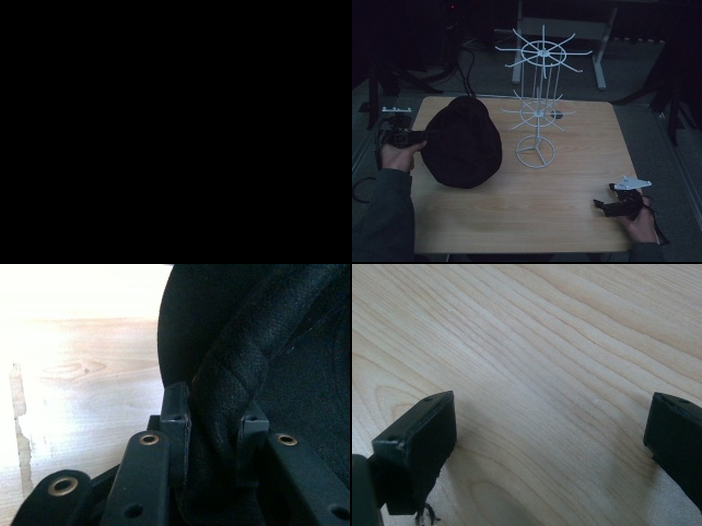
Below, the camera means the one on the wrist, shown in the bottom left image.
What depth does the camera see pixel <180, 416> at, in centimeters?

8.0 cm from the camera.

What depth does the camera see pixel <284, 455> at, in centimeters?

6.6 cm from the camera.

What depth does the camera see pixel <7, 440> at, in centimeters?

19.9 cm from the camera.

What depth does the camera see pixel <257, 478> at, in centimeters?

8.1 cm from the camera.

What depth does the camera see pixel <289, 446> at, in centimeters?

6.9 cm from the camera.

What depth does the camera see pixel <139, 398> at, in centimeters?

26.7 cm from the camera.

